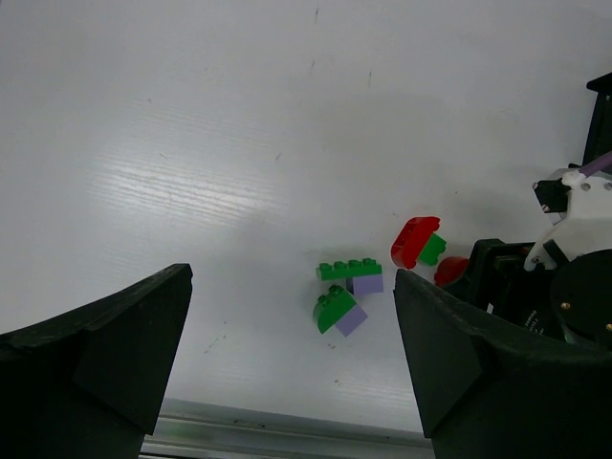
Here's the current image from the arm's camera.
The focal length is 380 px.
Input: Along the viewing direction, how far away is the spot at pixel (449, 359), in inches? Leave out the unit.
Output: 3.6
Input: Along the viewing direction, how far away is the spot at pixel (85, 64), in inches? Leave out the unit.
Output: 14.5
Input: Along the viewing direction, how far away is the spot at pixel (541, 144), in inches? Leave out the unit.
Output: 17.5
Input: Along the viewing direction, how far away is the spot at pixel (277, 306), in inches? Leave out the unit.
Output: 15.9
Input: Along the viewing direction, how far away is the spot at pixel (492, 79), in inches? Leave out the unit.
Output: 17.0
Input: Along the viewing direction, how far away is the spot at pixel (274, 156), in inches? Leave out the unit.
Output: 15.7
